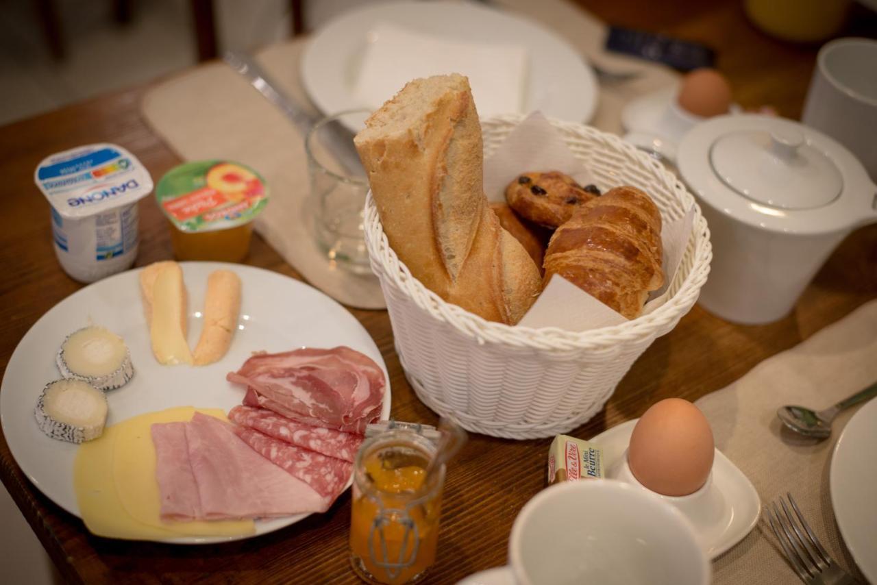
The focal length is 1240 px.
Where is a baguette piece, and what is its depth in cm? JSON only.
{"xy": [445, 200], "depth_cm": 70.7}
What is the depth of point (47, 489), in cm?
67.4
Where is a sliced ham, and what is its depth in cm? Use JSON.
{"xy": [222, 475], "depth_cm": 68.5}
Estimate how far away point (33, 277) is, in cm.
82.4
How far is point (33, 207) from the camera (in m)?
0.869
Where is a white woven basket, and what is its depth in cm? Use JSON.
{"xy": [525, 355], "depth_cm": 66.4}
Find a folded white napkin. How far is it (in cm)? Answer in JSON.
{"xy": [441, 59], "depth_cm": 98.9}
